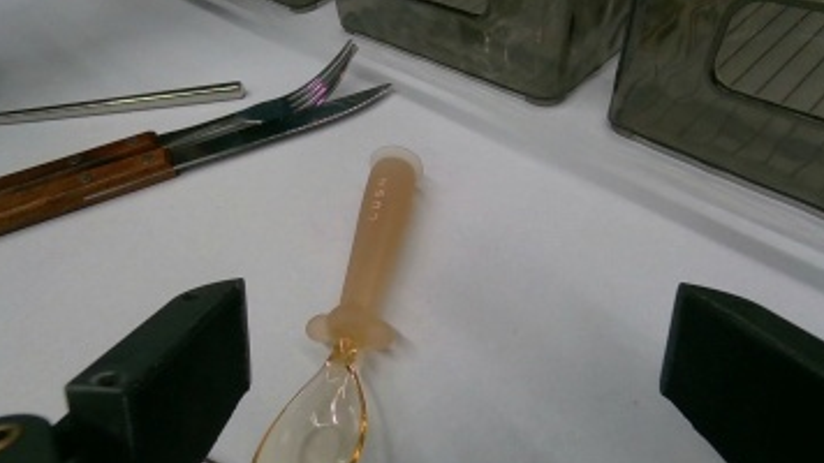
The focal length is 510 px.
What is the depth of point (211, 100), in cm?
26.5
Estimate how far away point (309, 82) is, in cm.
25.1
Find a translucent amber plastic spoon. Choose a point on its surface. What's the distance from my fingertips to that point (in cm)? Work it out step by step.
Where the fingertips would meet: at (444, 295), depth ≈ 11.2 cm
Translucent amber plastic spoon: at (309, 454), depth ≈ 13.7 cm
Forward = object depth - fingertip depth = 13.7 - 11.2 = 2.5 cm
Right of the fingertips ≈ -3.5 cm
Down from the fingertips ≈ 4.5 cm
Straight-line distance = sqrt(forward^2 + right^2 + down^2) = sqrt(2.5^2 + (-3.5)^2 + 4.5^2) = 6.2 cm
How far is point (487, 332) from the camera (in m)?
0.155
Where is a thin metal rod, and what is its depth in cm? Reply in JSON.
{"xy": [225, 91], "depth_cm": 26.5}
